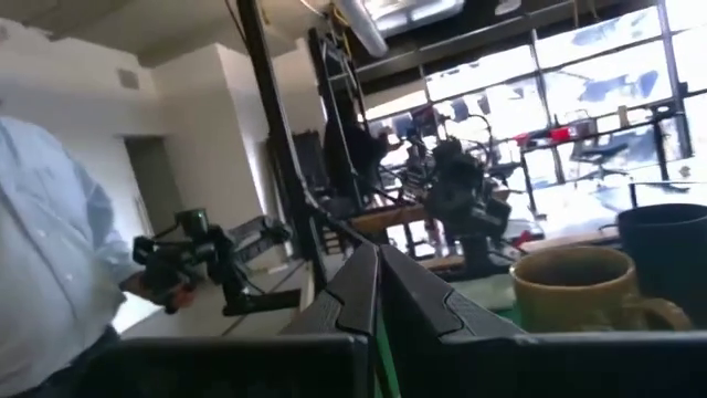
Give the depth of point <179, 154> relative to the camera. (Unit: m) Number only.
4.22
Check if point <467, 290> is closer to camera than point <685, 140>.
yes
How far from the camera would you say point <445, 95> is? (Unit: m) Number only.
4.39
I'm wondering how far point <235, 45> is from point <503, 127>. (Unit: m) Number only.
3.42
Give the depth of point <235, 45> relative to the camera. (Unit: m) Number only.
4.47
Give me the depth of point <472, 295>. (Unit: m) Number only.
0.66
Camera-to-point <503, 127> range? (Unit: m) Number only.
4.22
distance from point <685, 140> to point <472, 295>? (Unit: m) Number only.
4.25
